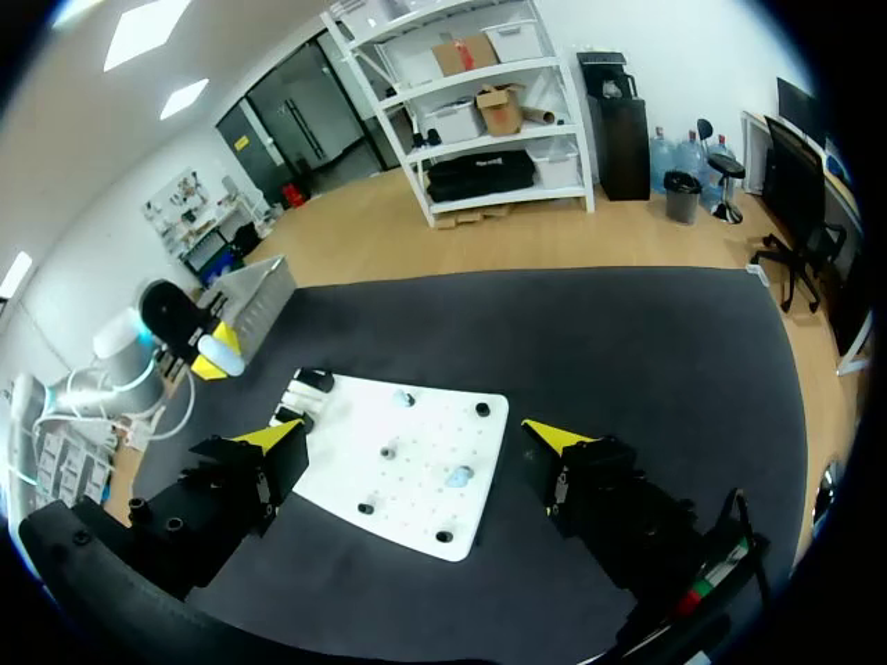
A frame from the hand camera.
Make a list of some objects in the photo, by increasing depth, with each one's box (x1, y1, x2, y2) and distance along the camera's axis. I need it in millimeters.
1. white pegboard: [281, 375, 509, 561], 255 mm
2. gray plastic basket: [198, 256, 297, 364], 497 mm
3. cardboard box: [477, 85, 522, 136], 1296 mm
4. white metal shelf: [406, 122, 577, 163], 1355 mm
5. white storage bin: [527, 140, 581, 190], 1459 mm
6. white storage bin: [425, 97, 485, 144], 1464 mm
7. white metal shelf: [430, 184, 586, 215], 1666 mm
8. black bag: [427, 150, 535, 202], 1840 mm
9. black bag: [231, 223, 261, 259], 4096 mm

